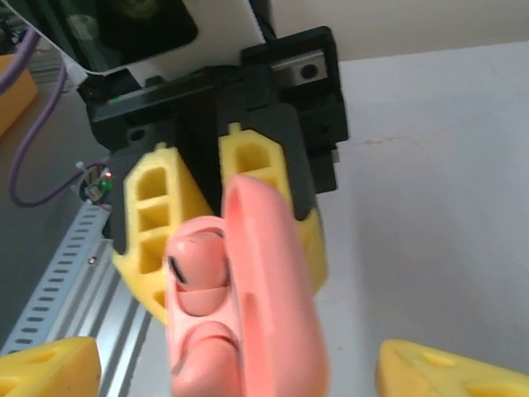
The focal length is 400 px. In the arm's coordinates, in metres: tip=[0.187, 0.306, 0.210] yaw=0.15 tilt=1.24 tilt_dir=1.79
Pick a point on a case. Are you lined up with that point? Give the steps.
Case: at (290, 316)
Spot straight below the gripper: (238, 357)
Gap right in the picture ≈ 0.014 m
Gap up in the picture ≈ -0.003 m
Picture right, in the arm's axes = (cos(yaw), sin(yaw)) = (cos(0.15), sin(0.15)) = (0.989, 0.149)
Picture up, in the arm's axes = (-sin(yaw), cos(yaw)) = (-0.149, 0.989)
Move = gap right × picture right + gap up × picture up = 0.014 × (0.989, 0.149) + (-0.003) × (-0.149, 0.989) = (0.014, -0.001) m
Goal = tip + move = (0.187, 0.306) + (0.014, -0.001) = (0.201, 0.305) m
Length of the move = √(0.014² + (-0.001)²) = 0.014 m
Lined up (within 0.02 m)? 0.014 < 0.02, so yes
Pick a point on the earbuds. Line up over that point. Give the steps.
Earbuds: at (199, 261)
Spot straight below the gripper: (238, 357)
Gap right in the picture ≈ -0.007 m
Gap up in the picture ≈ 0.019 m
Picture right, in the arm's axes = (cos(yaw), sin(yaw)) = (cos(0.15), sin(0.15)) = (0.989, 0.149)
Picture up, in the arm's axes = (-sin(yaw), cos(yaw)) = (-0.149, 0.989)
Move = gap right × picture right + gap up × picture up = -0.007 × (0.989, 0.149) + 0.019 × (-0.149, 0.989) = (-0.010, 0.018) m
Goal = tip + move = (0.187, 0.306) + (-0.010, 0.018) = (0.177, 0.324) m
Length of the move = √((-0.010)² + 0.018²) = 0.021 m
Lined up before the move (within 0.02 m)? 0.021 ≥ 0.02, so no
